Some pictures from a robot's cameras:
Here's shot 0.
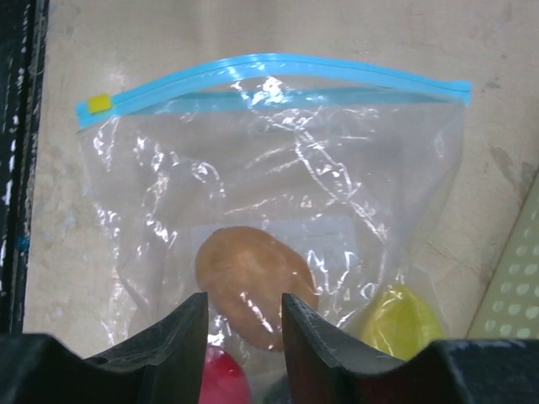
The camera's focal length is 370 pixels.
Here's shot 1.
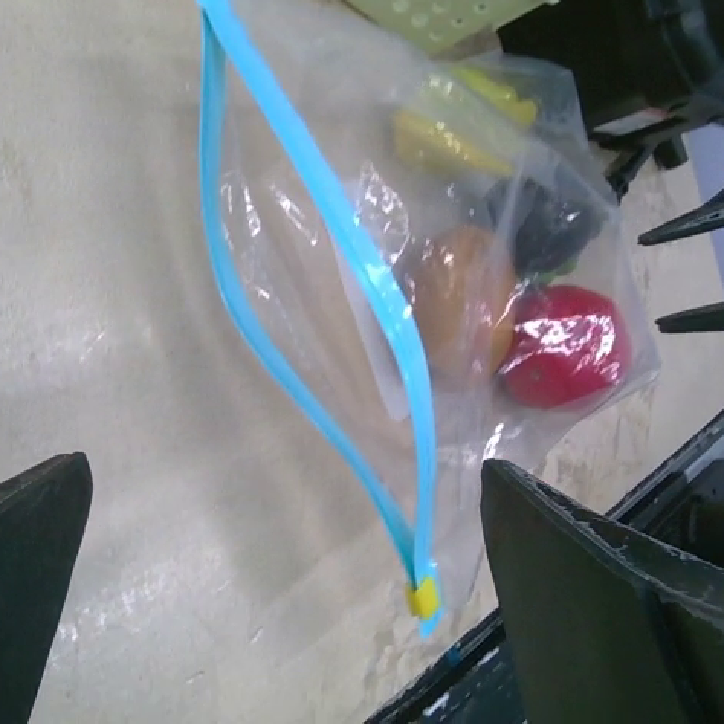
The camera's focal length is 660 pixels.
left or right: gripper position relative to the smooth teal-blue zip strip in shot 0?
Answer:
right
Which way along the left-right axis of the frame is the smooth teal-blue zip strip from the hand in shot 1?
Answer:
left
